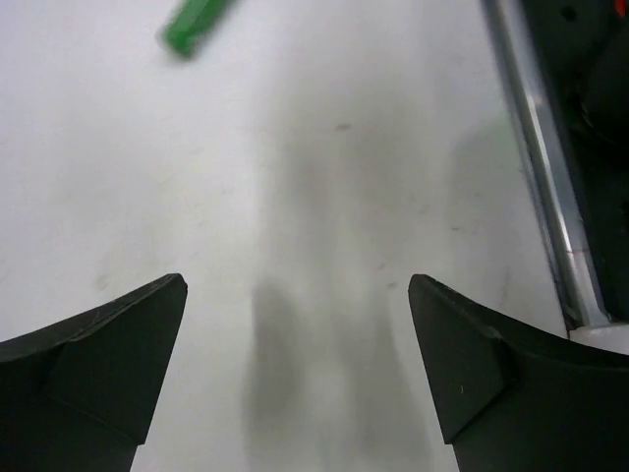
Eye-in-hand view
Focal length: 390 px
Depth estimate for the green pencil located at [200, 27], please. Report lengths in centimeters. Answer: Estimated at 23.3 cm.
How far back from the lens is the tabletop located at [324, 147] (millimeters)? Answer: The depth is 211 mm.
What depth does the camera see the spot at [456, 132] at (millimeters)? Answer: The camera is 199 mm from the spot at [456, 132].
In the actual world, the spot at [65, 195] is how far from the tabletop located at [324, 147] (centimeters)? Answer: Looks like 16.5 cm.
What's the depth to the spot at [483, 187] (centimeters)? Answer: Maybe 19.3 cm.
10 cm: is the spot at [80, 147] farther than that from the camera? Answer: Yes
